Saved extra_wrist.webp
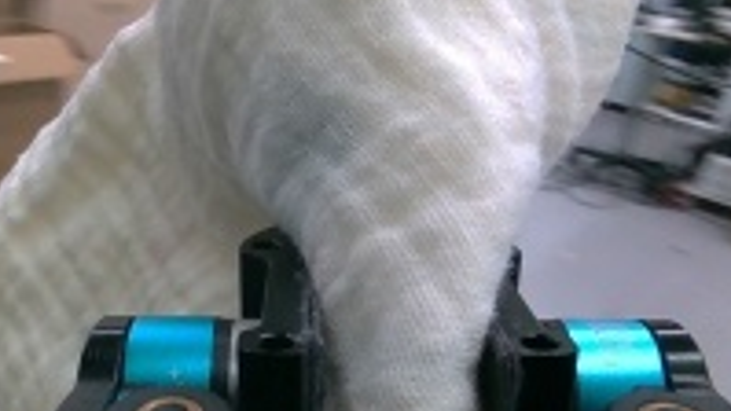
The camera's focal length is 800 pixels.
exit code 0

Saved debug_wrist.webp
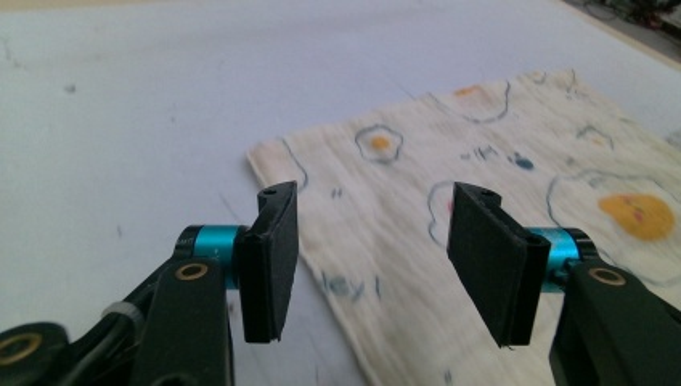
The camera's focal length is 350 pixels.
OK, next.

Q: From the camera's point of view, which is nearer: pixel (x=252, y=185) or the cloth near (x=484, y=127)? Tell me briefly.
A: I'd say pixel (x=252, y=185).
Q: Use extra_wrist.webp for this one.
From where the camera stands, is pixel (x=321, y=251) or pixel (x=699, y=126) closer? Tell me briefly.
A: Pixel (x=321, y=251) is nearer the lens.
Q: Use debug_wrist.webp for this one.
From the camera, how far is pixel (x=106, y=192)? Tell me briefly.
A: 0.5 ft from the camera.
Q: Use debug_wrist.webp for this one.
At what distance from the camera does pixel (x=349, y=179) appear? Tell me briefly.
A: Roughly 0.6 ft from the viewpoint.
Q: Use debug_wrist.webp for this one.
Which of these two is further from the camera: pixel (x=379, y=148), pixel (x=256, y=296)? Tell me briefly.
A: Pixel (x=379, y=148) lies farther out.
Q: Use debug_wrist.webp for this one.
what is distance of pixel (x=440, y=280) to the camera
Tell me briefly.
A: Roughly 0.5 ft.
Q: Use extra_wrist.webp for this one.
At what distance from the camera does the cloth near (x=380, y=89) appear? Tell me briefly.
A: It's 0.3 ft away.
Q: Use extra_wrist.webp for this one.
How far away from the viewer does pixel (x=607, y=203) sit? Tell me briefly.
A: 11.1 ft, roughly.
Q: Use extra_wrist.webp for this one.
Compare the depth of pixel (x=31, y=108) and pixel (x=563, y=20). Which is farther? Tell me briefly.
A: Pixel (x=31, y=108) lies farther out.
